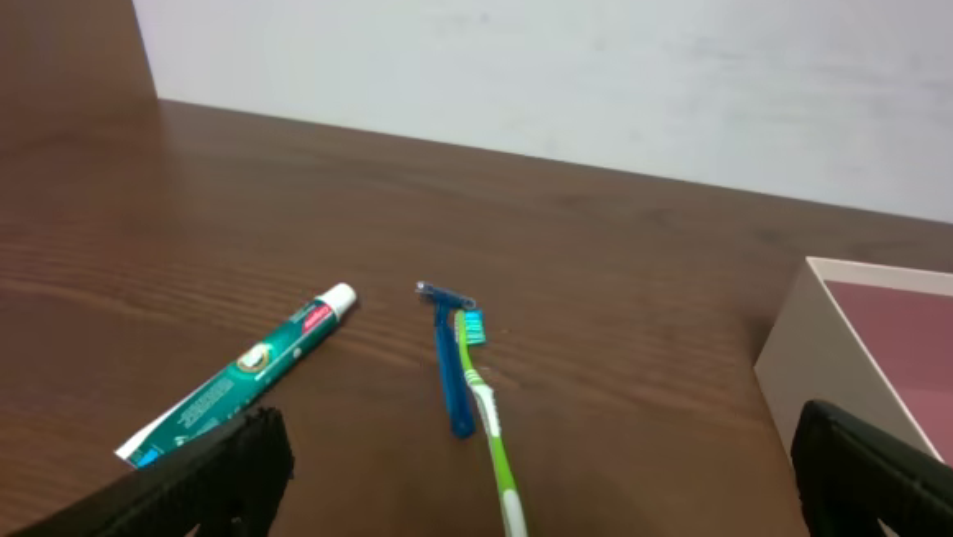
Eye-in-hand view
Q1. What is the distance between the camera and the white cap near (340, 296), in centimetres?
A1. 35

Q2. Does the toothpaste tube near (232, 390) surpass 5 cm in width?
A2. no

